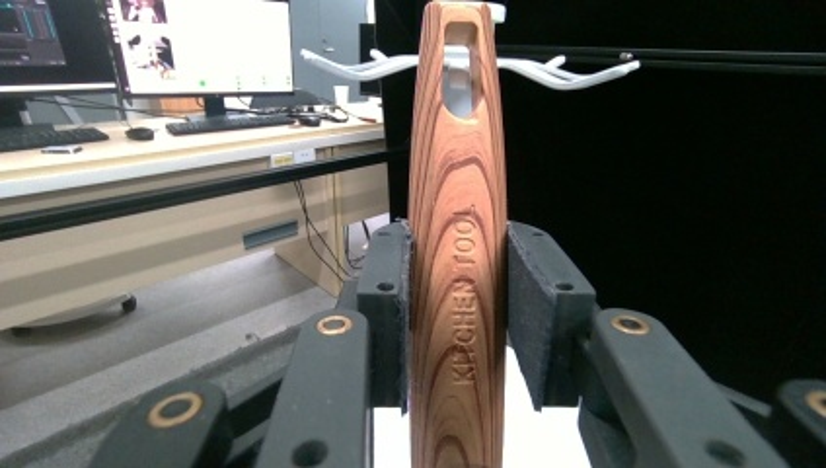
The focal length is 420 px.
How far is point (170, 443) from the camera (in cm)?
4.9
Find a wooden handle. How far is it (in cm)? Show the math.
Location: (456, 215)
Endpoints: (413, 234), (505, 234)
Size in the image = 505 - 413 = 92 px
Physical size: about 2.1 cm
Distance = focal length * physical size / size in the image = 420 * 2.1 / 92 = 9.6 cm
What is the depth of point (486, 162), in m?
0.095
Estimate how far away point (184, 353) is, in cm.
149.2
